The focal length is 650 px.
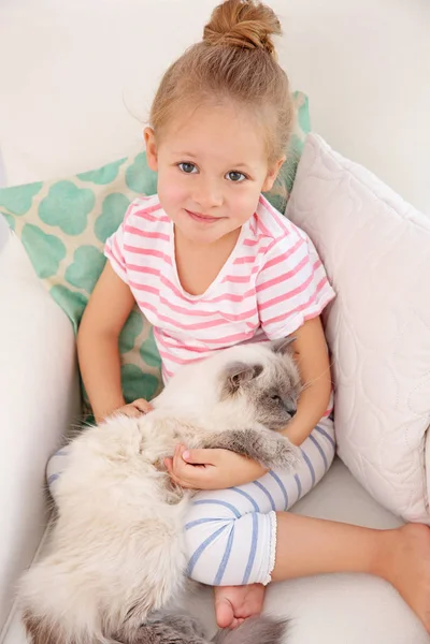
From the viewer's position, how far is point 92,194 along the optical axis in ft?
3.98

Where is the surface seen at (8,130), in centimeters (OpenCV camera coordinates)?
(-40, -37, 123)

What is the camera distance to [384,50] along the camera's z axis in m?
1.16

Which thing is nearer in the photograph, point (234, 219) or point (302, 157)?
point (234, 219)

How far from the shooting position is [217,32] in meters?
0.98

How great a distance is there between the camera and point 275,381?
3.41 feet

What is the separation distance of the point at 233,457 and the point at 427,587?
1.08 feet

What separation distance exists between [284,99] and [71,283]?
0.52 m

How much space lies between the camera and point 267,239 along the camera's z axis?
1.08 metres

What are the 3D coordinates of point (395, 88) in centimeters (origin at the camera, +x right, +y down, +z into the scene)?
(33, -42, 117)

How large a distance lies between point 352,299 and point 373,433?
0.71 ft

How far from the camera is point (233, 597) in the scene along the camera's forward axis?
3.08ft

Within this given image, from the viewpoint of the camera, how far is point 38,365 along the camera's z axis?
109 centimetres

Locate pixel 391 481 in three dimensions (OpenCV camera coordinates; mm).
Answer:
(277, 250, 1011)

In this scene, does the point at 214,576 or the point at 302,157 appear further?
the point at 302,157

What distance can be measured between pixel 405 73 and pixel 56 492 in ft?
3.08

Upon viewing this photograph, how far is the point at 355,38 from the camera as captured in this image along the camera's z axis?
3.83 feet

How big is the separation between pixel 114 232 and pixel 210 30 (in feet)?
1.35

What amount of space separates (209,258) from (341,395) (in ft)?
1.08

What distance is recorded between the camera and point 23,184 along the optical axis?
4.09ft

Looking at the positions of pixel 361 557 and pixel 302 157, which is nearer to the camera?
pixel 361 557
